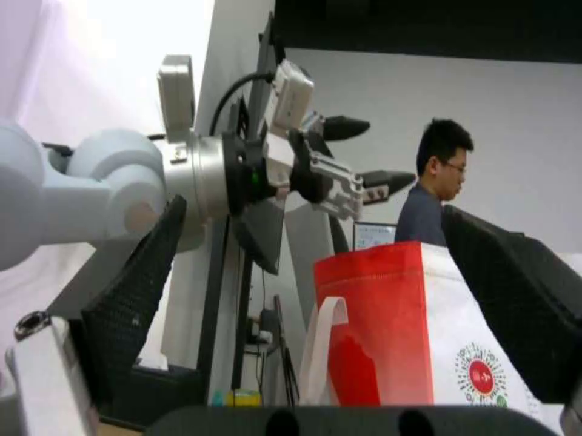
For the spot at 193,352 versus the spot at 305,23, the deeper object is the spot at 305,23.
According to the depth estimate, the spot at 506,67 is 303.5 cm from the camera.
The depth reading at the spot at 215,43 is 106.3 cm.
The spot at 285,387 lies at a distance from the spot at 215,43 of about 210.6 cm.
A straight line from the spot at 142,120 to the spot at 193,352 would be 62.8 cm long.
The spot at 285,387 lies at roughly 247.6 cm from the camera.
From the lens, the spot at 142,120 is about 97.9 cm away.
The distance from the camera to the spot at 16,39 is 105.6 cm.
